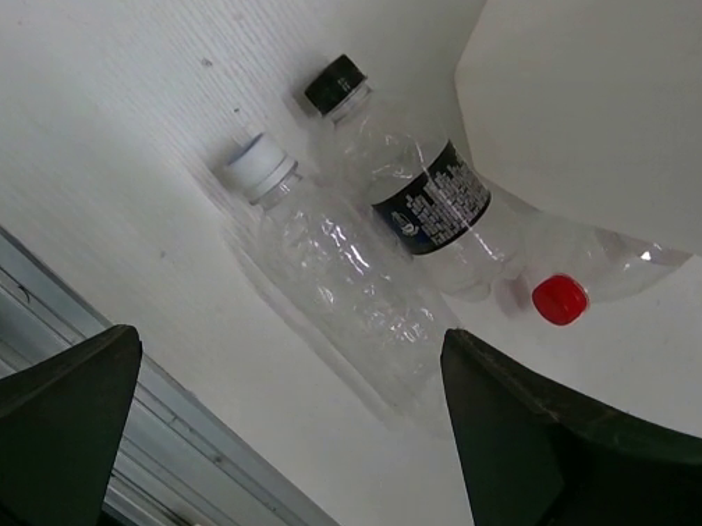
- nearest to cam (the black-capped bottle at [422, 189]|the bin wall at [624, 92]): The bin wall.
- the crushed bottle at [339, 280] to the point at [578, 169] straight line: 145 mm.
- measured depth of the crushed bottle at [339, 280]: 339 mm.
